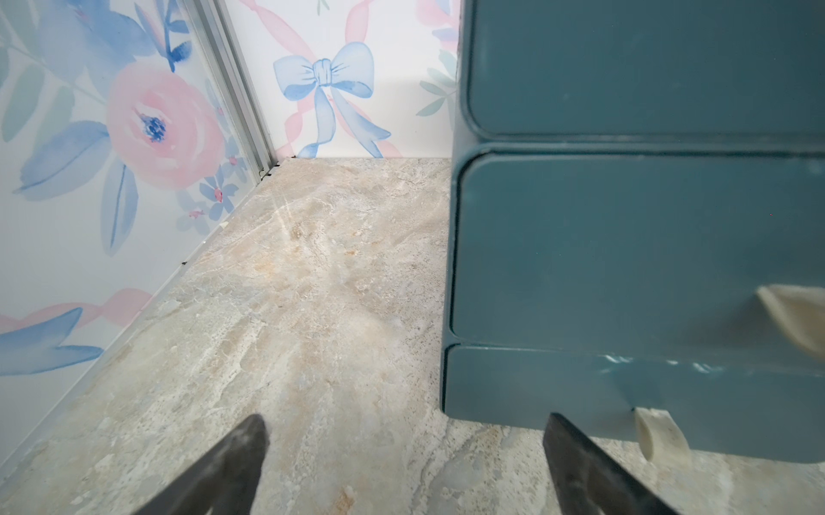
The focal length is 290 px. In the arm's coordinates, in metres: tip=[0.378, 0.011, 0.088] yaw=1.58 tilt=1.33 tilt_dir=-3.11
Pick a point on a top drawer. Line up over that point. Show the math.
Top drawer: at (571, 67)
Going straight down, the gripper lands at: (416, 489)
Offset right in the picture ≈ 0.042 m
Offset up in the picture ≈ 0.038 m
Picture right, in the arm's axes = (cos(yaw), sin(yaw)) = (cos(1.58), sin(1.58)) = (-0.009, 1.000)
Picture up, in the arm's axes = (-sin(yaw), cos(yaw)) = (-1.000, -0.009)
Move = offset right · picture right + offset up · picture up = 0.042 · (-0.009, 1.000) + 0.038 · (-1.000, -0.009) = (-0.038, 0.042) m
Goal = tip + move = (0.378, 0.011) + (-0.038, 0.042) = (0.340, 0.053) m
Distance to move = √((-0.038)² + 0.042²) = 0.057 m
Lined up to begin with (within 0.02 m)? 0.057 ≥ 0.02, so no
